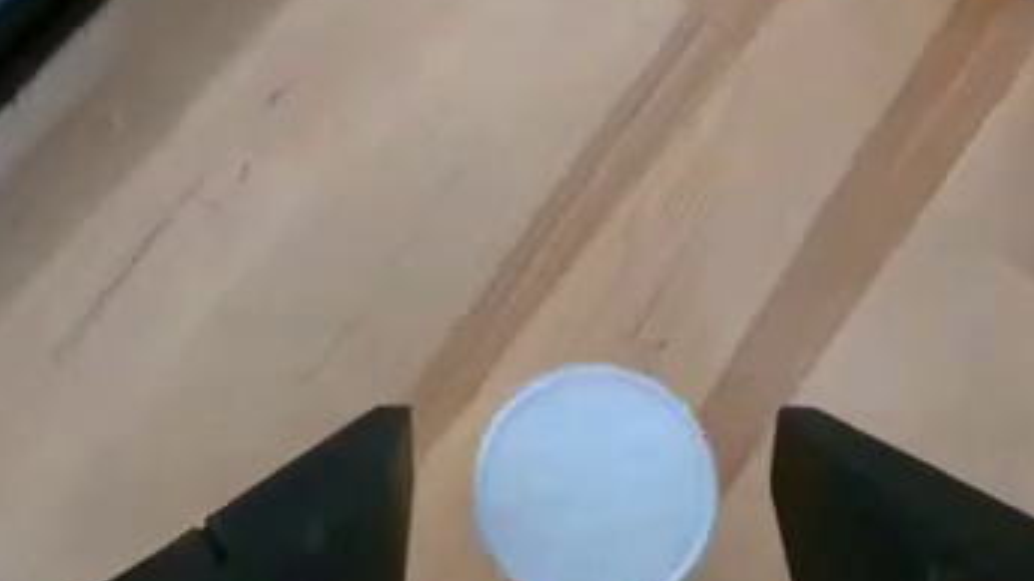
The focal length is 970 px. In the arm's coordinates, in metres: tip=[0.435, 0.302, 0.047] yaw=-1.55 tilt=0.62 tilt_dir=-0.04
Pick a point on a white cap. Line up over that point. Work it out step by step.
White cap: pixel (591, 459)
Spot straight below the gripper: (611, 455)
Error right in the image ≈ -0.003 m
Error up in the image ≈ -0.002 m
Image right, in the arm's axes = (cos(yaw), sin(yaw)) = (cos(-1.55), sin(-1.55)) = (0.021, -1.000)
Image up, in the arm's axes = (-sin(yaw), cos(yaw)) = (1.000, 0.021)
Move = error right * image right + error up * image up = -0.003 * (0.021, -1.000) + (-0.002) * (1.000, 0.021) = (-0.002, 0.003) m
Goal = tip + move = (0.435, 0.302) + (-0.002, 0.003) = (0.433, 0.305) m
Length of the move = sqrt((-0.002)^2 + 0.003^2) = 0.004 m
Lined up before the move (within 0.02 m)? 0.004 < 0.02, so yes
